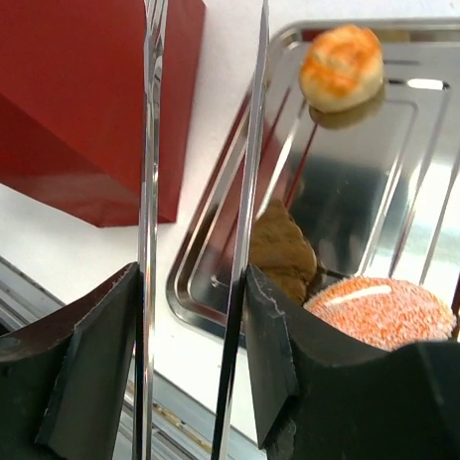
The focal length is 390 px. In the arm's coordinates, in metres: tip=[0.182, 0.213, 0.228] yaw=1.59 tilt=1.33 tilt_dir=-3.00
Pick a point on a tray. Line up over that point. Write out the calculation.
Tray: at (368, 202)
Going straight down, the gripper lands at: (312, 344)
Offset right in the picture ~ 0.062 m
Offset up in the picture ~ 0.120 m
Picture right, in the arm's axes = (cos(yaw), sin(yaw)) = (cos(1.59), sin(1.59)) = (-0.019, 1.000)
Picture up, in the arm's axes = (-sin(yaw), cos(yaw)) = (-1.000, -0.019)
Move = offset right * picture right + offset up * picture up = 0.062 * (-0.019, 1.000) + 0.120 * (-1.000, -0.019) = (-0.121, 0.060) m
Goal = tip + move = (0.182, 0.213) + (-0.121, 0.060) = (0.061, 0.273) m
Length of the move = sqrt((-0.121)**2 + 0.060**2) = 0.135 m
Lined up before the move (within 0.02 m)? 0.135 >= 0.02, so no
